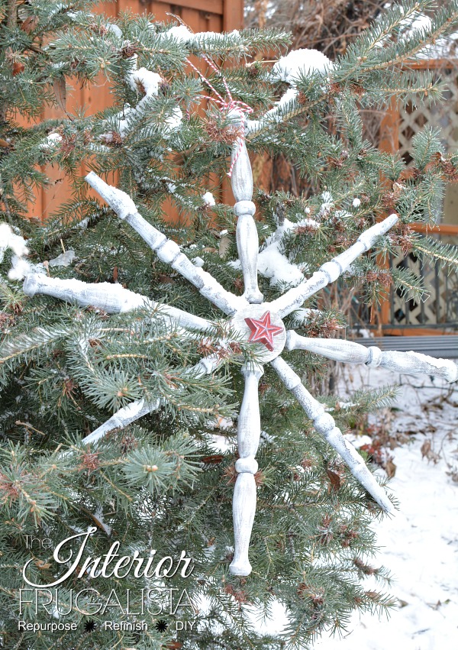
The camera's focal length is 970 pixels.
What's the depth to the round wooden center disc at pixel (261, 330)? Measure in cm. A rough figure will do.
125 cm
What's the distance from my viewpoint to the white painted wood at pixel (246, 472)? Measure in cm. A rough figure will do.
123 cm
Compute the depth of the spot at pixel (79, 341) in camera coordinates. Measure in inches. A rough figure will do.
44 in
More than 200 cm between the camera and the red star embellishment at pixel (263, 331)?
no
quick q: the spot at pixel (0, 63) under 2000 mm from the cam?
yes
